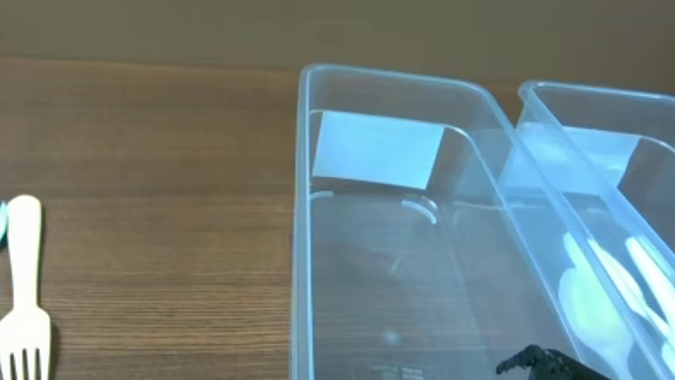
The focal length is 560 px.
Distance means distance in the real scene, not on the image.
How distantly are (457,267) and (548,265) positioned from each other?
0.062 metres

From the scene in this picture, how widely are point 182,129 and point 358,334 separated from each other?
0.250 metres

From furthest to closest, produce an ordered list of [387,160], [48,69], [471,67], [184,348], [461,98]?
[471,67] → [48,69] → [387,160] → [461,98] → [184,348]

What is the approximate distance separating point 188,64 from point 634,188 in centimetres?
43.5

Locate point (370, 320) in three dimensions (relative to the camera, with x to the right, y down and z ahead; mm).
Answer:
(18, 76, 335)

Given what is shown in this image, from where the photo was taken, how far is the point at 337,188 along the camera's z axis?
0.433m

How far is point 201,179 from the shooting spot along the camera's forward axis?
420 mm

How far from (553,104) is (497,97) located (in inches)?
8.74

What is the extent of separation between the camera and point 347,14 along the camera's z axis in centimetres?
59.6

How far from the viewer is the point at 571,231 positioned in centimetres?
31.4

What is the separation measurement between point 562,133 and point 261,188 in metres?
0.212

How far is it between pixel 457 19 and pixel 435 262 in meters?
0.337

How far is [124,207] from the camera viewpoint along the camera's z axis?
376 mm

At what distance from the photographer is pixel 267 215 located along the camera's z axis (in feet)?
1.309

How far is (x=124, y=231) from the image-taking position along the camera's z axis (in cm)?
35.7

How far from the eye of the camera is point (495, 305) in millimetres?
366

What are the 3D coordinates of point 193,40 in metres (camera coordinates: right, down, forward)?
(-0.154, -0.159, 0.576)

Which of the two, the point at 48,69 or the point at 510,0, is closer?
the point at 48,69

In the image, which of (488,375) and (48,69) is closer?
(488,375)

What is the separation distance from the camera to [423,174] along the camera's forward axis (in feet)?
1.455

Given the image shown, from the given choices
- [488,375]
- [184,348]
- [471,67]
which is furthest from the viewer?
[471,67]

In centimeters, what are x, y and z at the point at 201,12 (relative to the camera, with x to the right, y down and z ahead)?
(-14.1, -18.3, 56.1)

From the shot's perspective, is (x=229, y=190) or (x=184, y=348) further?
(x=229, y=190)
